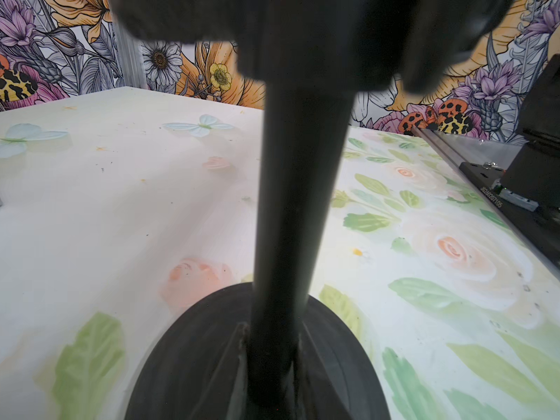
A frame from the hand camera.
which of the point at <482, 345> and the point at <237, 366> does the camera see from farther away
The point at <482, 345>
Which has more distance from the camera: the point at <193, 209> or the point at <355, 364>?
The point at <193, 209>
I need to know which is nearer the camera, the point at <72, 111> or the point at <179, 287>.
The point at <179, 287>
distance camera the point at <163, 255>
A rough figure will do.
17 cm
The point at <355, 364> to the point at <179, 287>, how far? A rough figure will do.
11 cm
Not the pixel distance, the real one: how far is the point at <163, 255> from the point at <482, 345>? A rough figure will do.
22 cm
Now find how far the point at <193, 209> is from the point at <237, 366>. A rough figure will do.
17 cm
